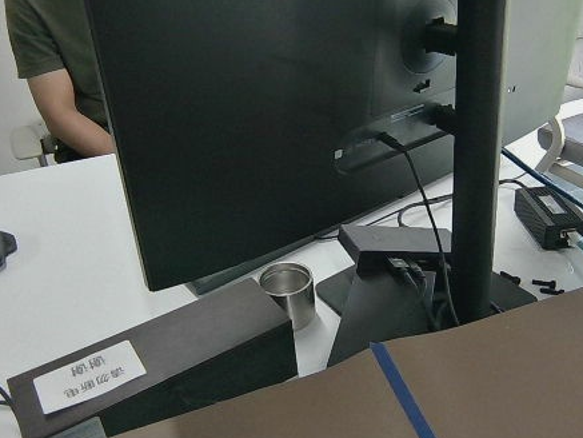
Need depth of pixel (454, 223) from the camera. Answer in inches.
about 21 in
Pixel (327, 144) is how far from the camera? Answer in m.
about 0.51 m
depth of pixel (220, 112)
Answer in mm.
about 444 mm
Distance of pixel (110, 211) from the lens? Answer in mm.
about 886 mm
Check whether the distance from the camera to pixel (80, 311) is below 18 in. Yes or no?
no
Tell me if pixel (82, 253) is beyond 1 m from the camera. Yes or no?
no
